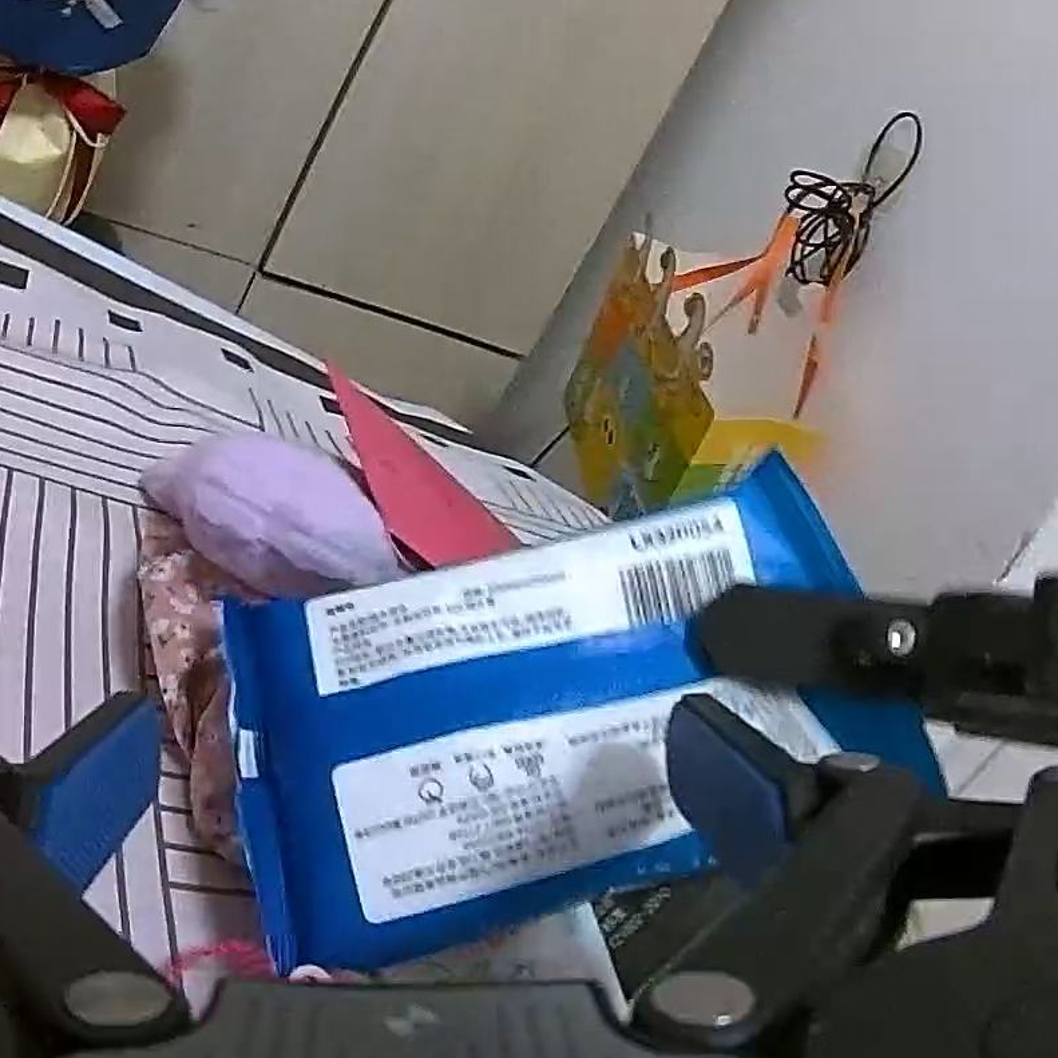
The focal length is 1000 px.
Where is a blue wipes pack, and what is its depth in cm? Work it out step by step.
Location: (373, 819)
Edges: (519, 551), (611, 888)
Size in pixels = √((611 − 519)² + (888 − 551)²) = 349 px
True size ≈ 6.2 cm
Depth = focal length × true size / size in pixels = 1000 × 6.2 / 349 = 17.8 cm
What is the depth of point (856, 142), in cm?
80.4
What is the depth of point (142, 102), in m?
0.86
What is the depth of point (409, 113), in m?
0.95
